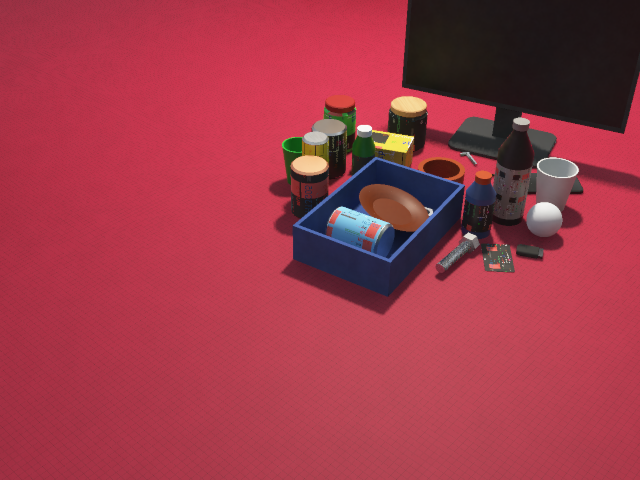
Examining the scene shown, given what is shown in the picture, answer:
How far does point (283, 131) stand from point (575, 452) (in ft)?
3.441

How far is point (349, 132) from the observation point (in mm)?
1785

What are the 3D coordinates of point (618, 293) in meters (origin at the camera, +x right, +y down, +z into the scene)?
(0.524, 0.094, 1.419)

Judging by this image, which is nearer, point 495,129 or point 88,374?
point 88,374

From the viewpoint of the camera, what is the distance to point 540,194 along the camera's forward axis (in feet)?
5.293

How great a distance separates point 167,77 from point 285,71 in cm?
31.5

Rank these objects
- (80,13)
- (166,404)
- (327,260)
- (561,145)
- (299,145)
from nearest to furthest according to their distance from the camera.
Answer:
(166,404) → (327,260) → (299,145) → (561,145) → (80,13)

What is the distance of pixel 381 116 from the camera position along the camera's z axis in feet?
6.467

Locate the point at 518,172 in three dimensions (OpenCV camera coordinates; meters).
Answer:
(0.373, -0.127, 1.518)

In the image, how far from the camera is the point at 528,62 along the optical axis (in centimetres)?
173.2

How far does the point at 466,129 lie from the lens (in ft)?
6.225

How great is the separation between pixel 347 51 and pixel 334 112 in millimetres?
608

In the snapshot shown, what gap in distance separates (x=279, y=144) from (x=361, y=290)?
55.5cm

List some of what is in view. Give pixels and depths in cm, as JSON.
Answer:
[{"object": "bottle", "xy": [513, 175], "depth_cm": 152.2}, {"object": "plug", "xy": [529, 251], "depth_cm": 150.0}]

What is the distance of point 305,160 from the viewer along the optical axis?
5.156 ft

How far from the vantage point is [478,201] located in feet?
4.931

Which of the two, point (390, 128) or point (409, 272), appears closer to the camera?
point (409, 272)

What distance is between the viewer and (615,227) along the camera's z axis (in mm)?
1587
